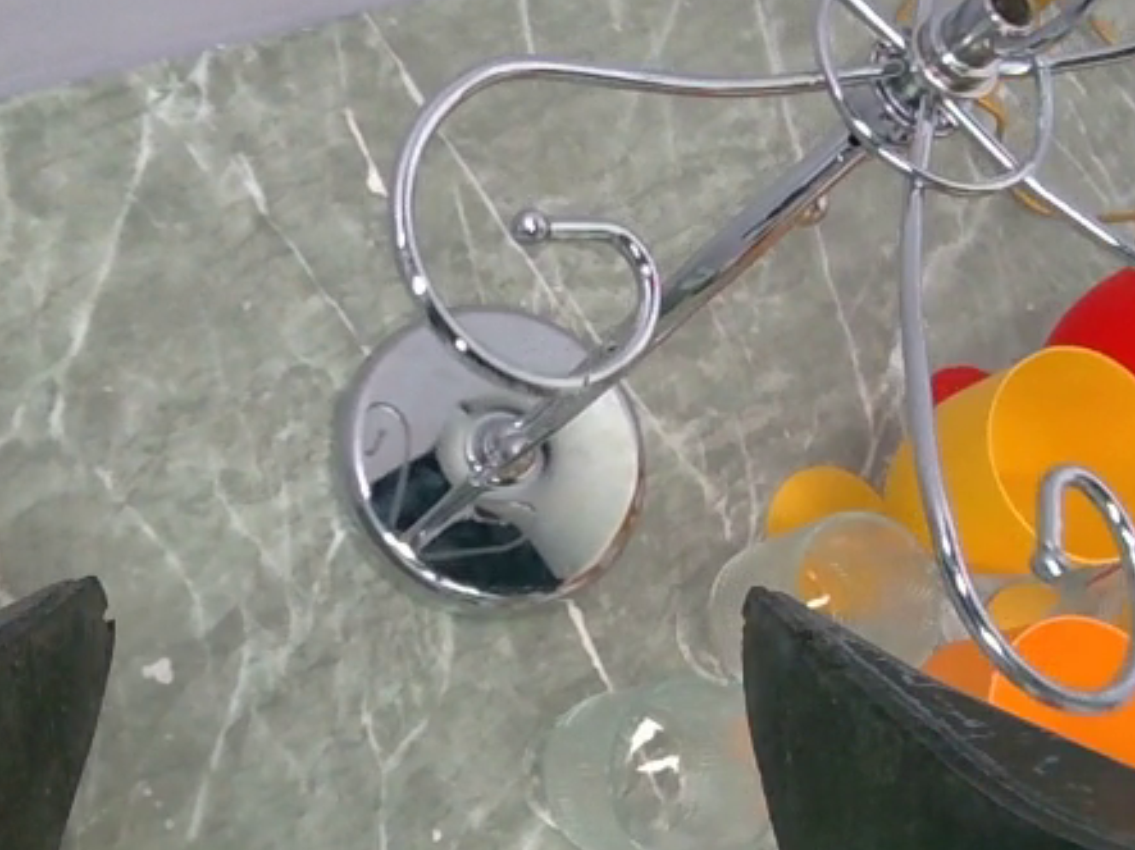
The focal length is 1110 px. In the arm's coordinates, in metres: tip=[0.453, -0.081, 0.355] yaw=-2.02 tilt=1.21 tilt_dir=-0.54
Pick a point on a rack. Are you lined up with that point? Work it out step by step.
Rack: at (493, 469)
Where the gripper would land if lowered straight down: (247, 757)
Error right in the picture ≈ 0.096 m
Error up in the picture ≈ 0.124 m
Picture right, in the arm's axes = (cos(yaw), sin(yaw)) = (cos(-2.02), sin(-2.02)) = (-0.434, -0.901)
Picture up, in the arm's axes = (-sin(yaw), cos(yaw)) = (0.901, -0.434)
Move = error right × picture right + error up × picture up = 0.096 × (-0.434, -0.901) + 0.124 × (0.901, -0.434) = (0.070, -0.140) m
New position = tip + move = (0.453, -0.081) + (0.070, -0.140) = (0.523, -0.221) m
Distance to move = √(0.070² + (-0.140)²) = 0.157 m
Lined up (within 0.02 m)? 0.157 ≥ 0.02, so no
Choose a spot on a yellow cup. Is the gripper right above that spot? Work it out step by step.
Yellow cup: at (1059, 408)
Where the gripper would land if lowered straight down: (247, 757)
Error right in the picture ≈ 0.303 m
Error up in the picture ≈ 0.136 m
Picture right, in the arm's axes = (cos(yaw), sin(yaw)) = (cos(-2.02), sin(-2.02)) = (-0.434, -0.901)
Picture up, in the arm's axes = (-sin(yaw), cos(yaw)) = (0.901, -0.434)
Move = error right × picture right + error up × picture up = 0.303 × (-0.434, -0.901) + 0.136 × (0.901, -0.434) = (-0.009, -0.332) m
New position = tip + move = (0.453, -0.081) + (-0.009, -0.332) = (0.444, -0.413) m
Distance to move = √((-0.009)² + (-0.332)²) = 0.332 m
Lined up (within 0.02 m)? 0.332 ≥ 0.02, so no
